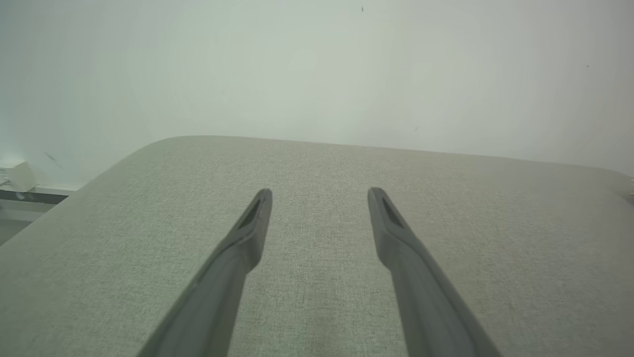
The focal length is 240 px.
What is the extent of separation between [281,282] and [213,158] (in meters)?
0.252

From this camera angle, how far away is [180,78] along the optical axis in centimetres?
56.1

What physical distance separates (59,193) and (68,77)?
383mm

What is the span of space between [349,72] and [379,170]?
0.311 metres

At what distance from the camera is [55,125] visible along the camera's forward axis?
0.619 meters

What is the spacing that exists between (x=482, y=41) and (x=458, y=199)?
1.445 feet

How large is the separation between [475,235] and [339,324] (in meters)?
0.183

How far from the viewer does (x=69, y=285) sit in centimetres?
19.2

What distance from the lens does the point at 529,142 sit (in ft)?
2.073

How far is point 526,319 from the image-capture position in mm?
188

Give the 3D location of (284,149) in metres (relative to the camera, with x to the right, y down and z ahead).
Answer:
(-0.055, -0.068, 0.417)

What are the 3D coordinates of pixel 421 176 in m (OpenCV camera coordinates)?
(0.158, -0.018, 0.355)

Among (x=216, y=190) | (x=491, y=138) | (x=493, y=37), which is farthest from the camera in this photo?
(x=491, y=138)

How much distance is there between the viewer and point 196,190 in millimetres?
300

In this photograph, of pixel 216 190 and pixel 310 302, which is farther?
pixel 216 190

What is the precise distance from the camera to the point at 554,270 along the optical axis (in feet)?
0.740

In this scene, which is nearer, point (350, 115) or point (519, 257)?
point (519, 257)

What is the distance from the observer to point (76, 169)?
0.688m

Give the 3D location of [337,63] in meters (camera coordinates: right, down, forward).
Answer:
(0.049, -0.288, 0.545)

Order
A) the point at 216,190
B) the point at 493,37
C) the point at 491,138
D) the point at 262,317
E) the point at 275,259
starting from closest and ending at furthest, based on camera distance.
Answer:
the point at 262,317 → the point at 275,259 → the point at 216,190 → the point at 493,37 → the point at 491,138

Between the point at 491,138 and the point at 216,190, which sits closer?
the point at 216,190

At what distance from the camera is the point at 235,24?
19.98 inches

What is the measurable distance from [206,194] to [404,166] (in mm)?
293
